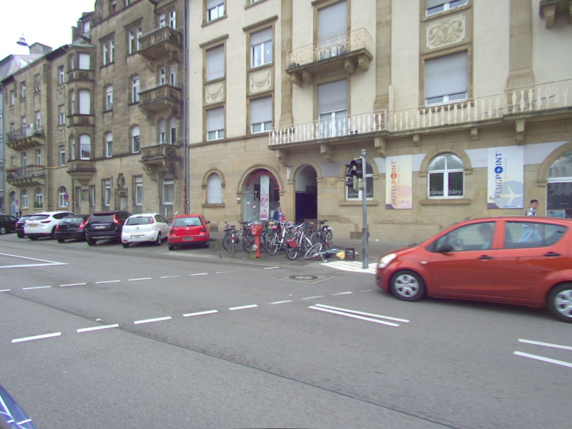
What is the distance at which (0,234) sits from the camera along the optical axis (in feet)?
85.1

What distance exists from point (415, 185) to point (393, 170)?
110 centimetres

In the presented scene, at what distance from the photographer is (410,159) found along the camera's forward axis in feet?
49.2

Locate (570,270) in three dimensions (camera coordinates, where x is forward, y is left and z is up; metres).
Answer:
(5.28, -4.13, -0.79)

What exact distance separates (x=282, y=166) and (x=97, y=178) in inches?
713

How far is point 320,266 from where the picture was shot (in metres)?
10.3

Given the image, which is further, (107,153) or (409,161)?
(107,153)

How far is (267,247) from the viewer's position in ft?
41.2

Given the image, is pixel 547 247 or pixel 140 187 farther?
pixel 140 187

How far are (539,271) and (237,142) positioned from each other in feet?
55.2

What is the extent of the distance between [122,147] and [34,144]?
13.2 m

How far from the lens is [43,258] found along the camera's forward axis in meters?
13.4

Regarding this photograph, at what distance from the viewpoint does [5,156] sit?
39409 millimetres

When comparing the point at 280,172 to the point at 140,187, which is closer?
the point at 280,172

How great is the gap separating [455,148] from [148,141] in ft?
64.3

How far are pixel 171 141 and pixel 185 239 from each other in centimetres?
1193

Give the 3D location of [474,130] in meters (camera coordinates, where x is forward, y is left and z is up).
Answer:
(13.40, -6.98, 3.03)

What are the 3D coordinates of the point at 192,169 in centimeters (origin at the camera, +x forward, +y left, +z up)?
(2230, 587, 275)

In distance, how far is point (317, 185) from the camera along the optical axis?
17367 mm

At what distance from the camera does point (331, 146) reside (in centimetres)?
1675

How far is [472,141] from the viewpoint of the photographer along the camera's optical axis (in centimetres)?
1374

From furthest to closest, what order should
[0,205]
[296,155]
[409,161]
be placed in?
[0,205], [296,155], [409,161]

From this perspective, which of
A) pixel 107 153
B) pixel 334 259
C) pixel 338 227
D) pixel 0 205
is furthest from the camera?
pixel 0 205
